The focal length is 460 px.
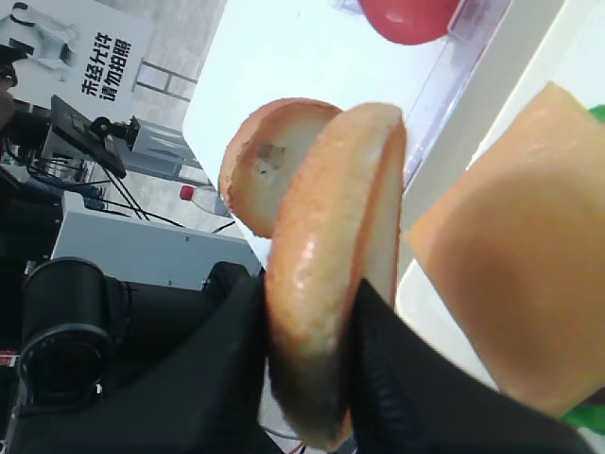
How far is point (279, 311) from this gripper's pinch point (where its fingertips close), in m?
0.027

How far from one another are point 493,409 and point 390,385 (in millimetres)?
15

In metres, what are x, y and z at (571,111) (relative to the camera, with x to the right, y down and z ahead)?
(0.091, -0.035, 0.159)

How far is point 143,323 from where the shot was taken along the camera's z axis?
37.0cm

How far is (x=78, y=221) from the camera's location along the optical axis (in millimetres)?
828

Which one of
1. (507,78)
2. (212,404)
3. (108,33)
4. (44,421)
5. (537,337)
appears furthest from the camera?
(108,33)

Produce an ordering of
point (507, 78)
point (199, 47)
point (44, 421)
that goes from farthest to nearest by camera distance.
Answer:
1. point (199, 47)
2. point (44, 421)
3. point (507, 78)

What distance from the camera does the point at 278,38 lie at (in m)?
0.470

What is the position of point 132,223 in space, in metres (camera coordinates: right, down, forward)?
(-0.327, 0.021, 0.878)

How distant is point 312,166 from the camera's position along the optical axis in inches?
4.11

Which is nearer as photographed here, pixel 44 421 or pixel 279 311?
pixel 279 311

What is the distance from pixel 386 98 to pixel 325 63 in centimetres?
9.3

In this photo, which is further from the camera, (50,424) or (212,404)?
(50,424)

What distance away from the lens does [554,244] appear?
0.152 metres

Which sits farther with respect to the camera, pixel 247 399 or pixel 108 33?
pixel 108 33

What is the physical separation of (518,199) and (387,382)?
116 millimetres

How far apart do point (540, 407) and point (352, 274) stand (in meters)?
0.098

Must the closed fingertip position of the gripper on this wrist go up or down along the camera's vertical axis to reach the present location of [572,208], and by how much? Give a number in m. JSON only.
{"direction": "up", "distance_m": 0.026}

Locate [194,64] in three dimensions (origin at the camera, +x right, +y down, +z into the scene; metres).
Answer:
(-0.858, -1.142, 3.585)

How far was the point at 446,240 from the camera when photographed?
7.32 inches

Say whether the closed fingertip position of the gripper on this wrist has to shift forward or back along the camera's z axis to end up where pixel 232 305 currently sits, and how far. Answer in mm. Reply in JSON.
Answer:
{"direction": "back", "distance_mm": 21}

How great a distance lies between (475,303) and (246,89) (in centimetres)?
39.8

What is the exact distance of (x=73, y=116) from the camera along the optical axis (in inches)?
45.18

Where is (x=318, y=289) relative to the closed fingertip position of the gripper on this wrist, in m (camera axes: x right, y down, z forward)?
(0.003, -0.010, -0.031)

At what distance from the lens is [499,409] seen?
6.3 centimetres

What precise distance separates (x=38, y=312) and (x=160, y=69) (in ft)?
10.481

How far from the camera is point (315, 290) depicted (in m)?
0.092
